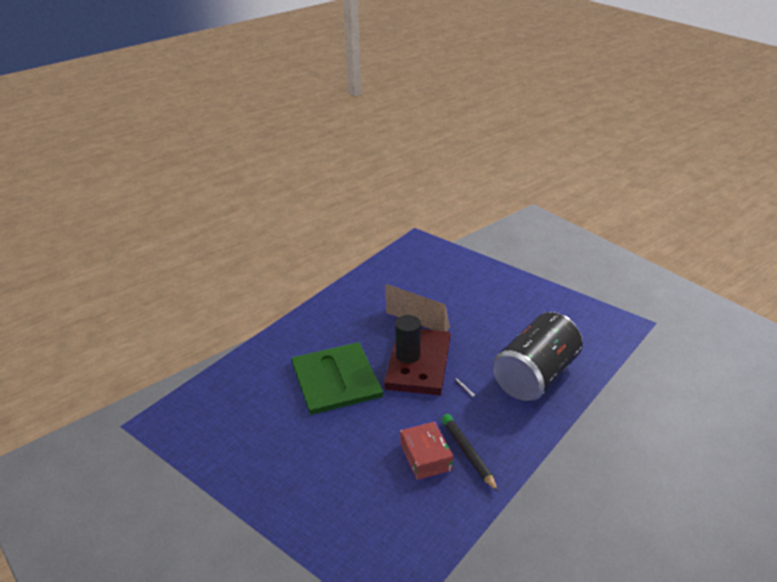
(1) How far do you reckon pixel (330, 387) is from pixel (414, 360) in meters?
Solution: 0.118 metres.
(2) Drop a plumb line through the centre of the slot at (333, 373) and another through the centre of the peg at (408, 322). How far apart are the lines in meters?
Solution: 0.104 metres.
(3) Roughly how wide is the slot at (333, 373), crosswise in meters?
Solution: 0.018 metres.
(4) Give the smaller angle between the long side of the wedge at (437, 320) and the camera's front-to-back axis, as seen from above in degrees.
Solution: 57 deg.
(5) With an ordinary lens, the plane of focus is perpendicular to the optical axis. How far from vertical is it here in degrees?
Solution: 36 deg.
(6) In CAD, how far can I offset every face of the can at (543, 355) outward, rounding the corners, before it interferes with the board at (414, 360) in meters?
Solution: 0.065 metres.
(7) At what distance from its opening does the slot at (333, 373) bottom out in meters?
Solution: 0.005 metres.
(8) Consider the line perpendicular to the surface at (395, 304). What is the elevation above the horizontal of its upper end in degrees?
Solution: 0 deg.
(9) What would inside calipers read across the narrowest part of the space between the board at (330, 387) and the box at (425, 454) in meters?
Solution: 0.083 metres.
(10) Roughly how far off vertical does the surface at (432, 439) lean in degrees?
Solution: 90 deg.
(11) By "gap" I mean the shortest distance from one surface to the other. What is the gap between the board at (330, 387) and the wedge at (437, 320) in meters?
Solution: 0.086 metres.
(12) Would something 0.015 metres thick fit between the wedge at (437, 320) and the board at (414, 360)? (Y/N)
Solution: N.
